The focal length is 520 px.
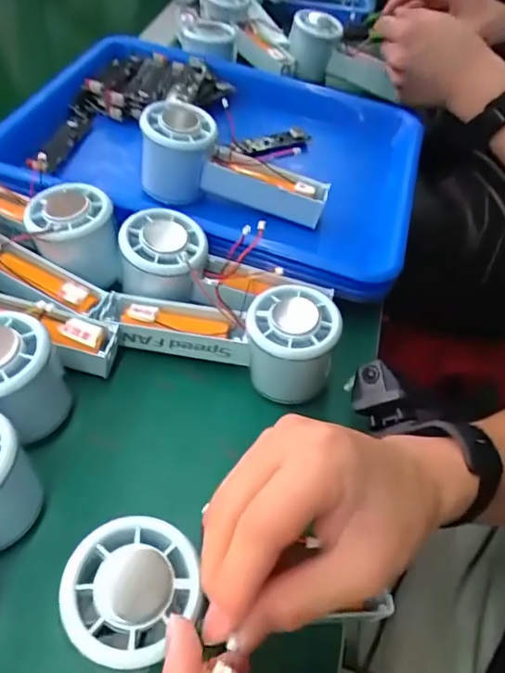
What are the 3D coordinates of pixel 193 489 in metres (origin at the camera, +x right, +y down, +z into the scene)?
(-0.036, 0.093, 0.313)

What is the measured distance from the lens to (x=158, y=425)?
1.075 feet

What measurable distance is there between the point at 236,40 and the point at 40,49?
81.7cm

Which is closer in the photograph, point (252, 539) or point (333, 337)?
point (252, 539)

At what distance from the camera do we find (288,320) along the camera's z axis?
0.309 metres

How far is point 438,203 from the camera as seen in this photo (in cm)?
58.3

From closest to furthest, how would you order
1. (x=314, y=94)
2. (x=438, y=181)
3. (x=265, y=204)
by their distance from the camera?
(x=265, y=204) → (x=314, y=94) → (x=438, y=181)

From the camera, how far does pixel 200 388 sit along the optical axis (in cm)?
34.3

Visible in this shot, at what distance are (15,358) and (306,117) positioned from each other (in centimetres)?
37.1

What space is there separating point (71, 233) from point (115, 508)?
0.173 metres

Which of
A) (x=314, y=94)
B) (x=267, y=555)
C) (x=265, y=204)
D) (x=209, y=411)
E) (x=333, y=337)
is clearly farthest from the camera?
(x=314, y=94)

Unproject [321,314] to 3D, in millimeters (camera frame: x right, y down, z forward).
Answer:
(42, -13, 317)

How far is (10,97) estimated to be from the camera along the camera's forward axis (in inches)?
53.15

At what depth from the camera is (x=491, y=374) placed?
69.7cm

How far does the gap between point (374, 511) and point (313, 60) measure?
546 millimetres

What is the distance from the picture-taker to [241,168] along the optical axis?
394mm

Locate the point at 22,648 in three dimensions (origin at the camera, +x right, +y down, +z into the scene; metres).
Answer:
(-0.110, 0.149, 0.247)

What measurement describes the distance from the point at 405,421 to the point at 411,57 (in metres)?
0.396

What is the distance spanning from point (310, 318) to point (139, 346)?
116mm

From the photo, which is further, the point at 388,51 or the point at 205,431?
the point at 388,51

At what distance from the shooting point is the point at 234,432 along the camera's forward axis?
13.09 inches

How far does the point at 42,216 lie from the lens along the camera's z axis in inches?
13.28

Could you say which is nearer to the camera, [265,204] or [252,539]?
[252,539]
